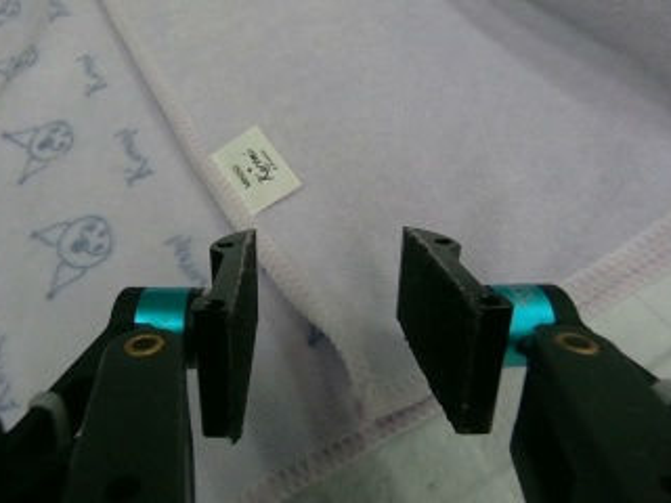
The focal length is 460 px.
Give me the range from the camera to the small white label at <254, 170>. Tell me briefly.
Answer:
0.166m, roughly.
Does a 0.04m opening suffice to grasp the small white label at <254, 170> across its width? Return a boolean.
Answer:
True
